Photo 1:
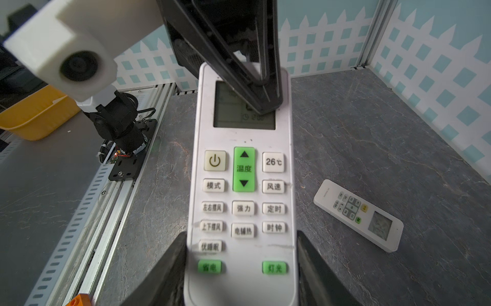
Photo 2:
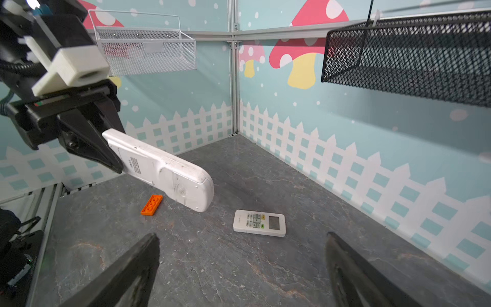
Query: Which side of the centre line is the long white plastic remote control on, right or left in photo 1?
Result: right
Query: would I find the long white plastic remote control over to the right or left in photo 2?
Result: left
